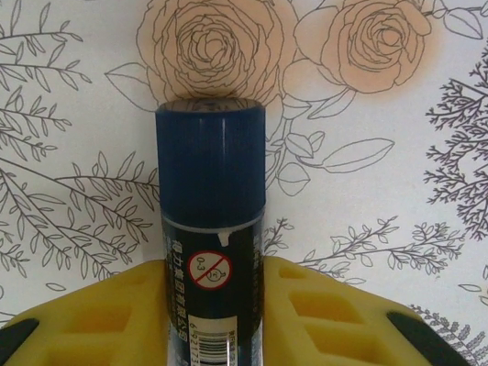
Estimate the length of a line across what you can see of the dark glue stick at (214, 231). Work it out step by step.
True span ≈ 2.3 cm
Edge pixels: (163, 232), (262, 231)
Span in the image = √((262 - 163)² + (232 - 231)²) = 99 px
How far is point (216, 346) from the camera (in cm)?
8.2
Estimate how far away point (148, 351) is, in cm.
6.5
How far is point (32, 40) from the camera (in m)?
0.089
